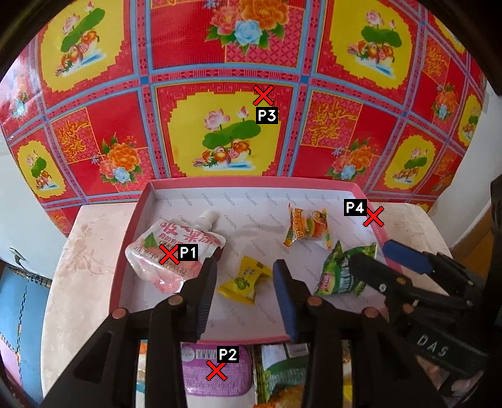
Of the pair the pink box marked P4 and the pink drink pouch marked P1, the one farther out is the pink box.
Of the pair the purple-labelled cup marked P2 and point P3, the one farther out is point P3.
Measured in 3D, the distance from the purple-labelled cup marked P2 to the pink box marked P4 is 23.8 centimeters.
